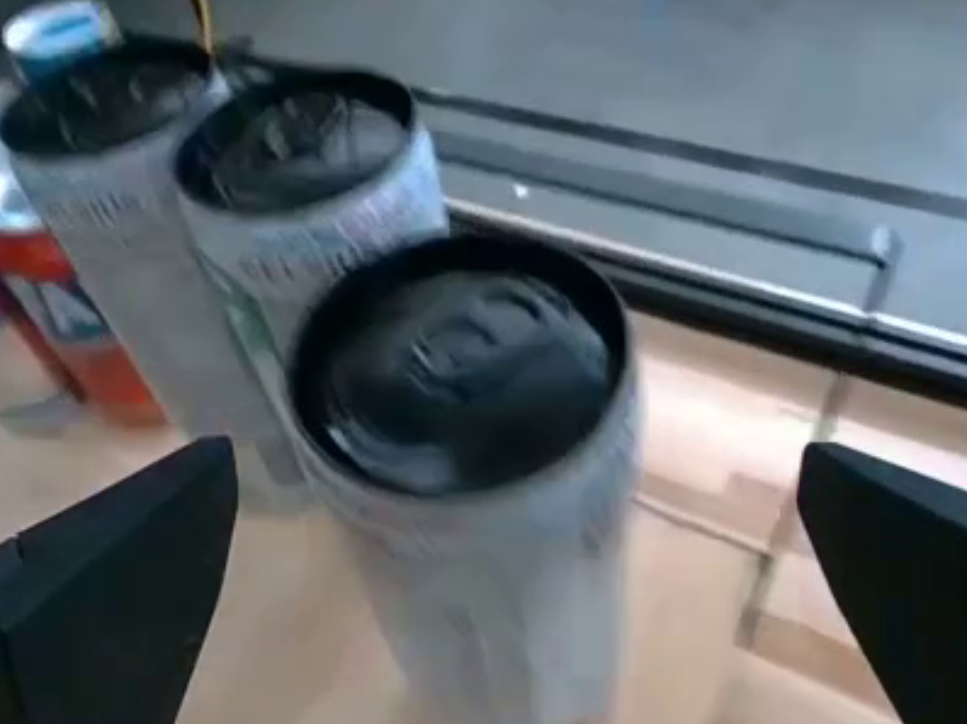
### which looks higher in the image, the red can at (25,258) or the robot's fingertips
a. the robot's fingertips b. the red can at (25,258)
b.

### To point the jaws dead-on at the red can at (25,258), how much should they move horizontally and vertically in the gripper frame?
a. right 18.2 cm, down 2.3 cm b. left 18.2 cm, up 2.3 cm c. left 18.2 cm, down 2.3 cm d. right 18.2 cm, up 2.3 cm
c.

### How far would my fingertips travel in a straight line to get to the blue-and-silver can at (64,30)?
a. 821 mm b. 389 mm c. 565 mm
b.

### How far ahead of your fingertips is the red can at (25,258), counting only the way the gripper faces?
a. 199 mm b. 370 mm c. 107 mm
a.

